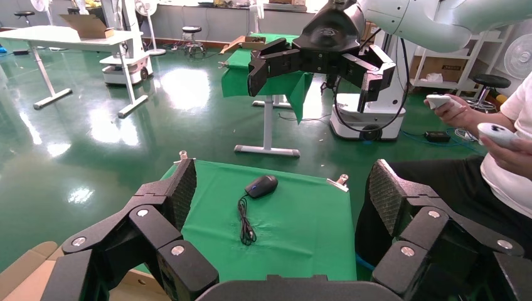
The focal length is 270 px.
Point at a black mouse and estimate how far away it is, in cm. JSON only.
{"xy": [263, 186], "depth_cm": 81.7}
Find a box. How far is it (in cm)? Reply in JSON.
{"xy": [438, 65], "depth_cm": 327.3}
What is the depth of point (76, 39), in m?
2.459
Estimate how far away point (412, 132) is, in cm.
267.2
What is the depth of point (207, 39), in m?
4.778
